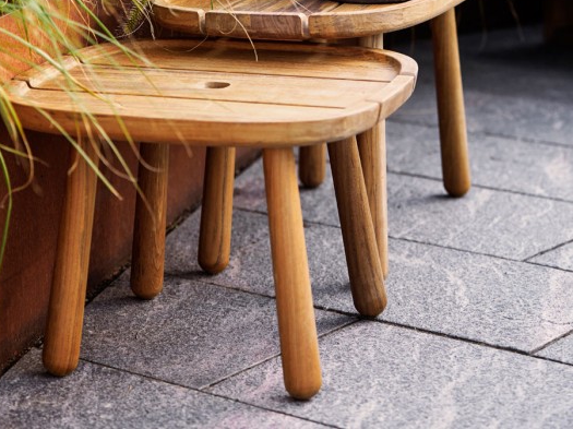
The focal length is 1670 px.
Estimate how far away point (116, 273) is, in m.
2.547
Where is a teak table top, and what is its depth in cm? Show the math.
Position in the image: (217, 92)
Edge pixels: (8, 95), (410, 88)
Size in pixels = sqrt((410 - 8)^2 + (95 - 88)^2) = 402 px
True size ≈ 51.7 cm
Distance from the camera = focal length * true size / size in pixels = 1670 * 51.7 / 402 = 214.8 cm
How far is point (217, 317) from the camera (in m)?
2.412
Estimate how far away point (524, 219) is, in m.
2.735
